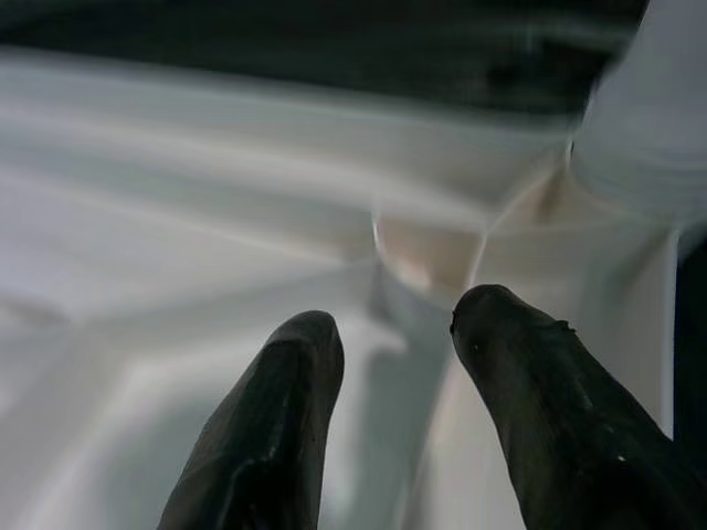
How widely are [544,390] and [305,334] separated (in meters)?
0.040

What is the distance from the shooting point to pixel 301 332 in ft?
0.265

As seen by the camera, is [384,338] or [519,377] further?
[384,338]

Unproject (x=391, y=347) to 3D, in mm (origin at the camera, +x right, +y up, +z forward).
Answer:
(12, -27, 152)

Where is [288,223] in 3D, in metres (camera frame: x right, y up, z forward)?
(-0.028, 0.018, 0.186)

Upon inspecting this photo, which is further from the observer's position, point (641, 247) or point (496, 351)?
point (641, 247)

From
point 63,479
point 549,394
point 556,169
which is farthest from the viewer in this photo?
point 556,169

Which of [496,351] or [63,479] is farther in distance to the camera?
[63,479]

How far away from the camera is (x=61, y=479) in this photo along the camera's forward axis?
0.473 ft

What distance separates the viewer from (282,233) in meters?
0.184

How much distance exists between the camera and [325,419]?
7.9 centimetres

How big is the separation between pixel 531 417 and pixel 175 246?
0.161 metres

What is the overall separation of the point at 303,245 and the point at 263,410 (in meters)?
0.122

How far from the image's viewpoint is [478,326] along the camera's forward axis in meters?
0.092

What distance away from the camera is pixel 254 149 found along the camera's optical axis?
205 millimetres

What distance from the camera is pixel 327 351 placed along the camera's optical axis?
0.280ft

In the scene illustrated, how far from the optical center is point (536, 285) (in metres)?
0.167

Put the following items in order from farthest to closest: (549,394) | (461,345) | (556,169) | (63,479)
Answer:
(556,169)
(63,479)
(461,345)
(549,394)

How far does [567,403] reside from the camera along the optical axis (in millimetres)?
62

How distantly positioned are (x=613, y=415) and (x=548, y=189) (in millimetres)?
138

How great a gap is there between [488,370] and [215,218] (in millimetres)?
143

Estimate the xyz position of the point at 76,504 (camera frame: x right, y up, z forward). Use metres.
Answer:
(-0.088, -0.074, 0.140)
